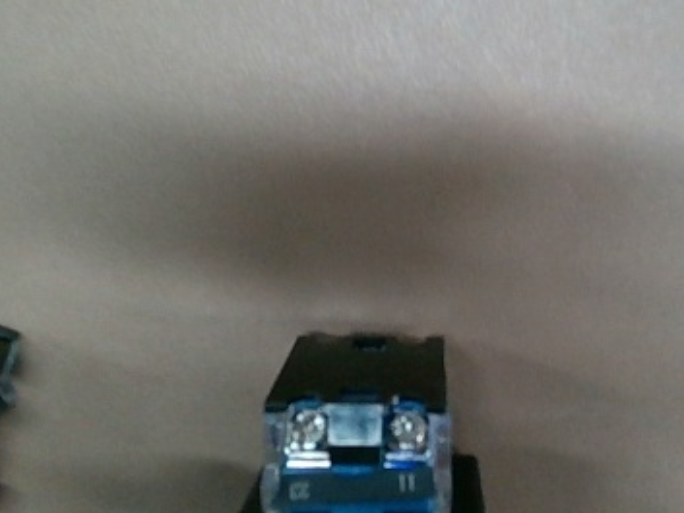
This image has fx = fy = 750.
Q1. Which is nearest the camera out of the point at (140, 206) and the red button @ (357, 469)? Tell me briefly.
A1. Looks like the red button @ (357, 469).

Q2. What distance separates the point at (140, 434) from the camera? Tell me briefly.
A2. Around 16.6 cm.

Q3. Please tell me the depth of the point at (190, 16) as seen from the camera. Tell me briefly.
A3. About 14.5 cm.

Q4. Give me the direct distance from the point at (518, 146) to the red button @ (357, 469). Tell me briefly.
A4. I'd say 6.7 cm.

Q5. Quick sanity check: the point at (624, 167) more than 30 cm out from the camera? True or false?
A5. false

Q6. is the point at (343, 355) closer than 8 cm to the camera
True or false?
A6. false

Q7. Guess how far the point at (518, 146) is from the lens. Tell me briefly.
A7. The point at (518, 146) sits about 14.2 cm away.

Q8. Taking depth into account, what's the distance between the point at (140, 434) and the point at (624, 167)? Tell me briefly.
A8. Somewhere around 11.5 cm.

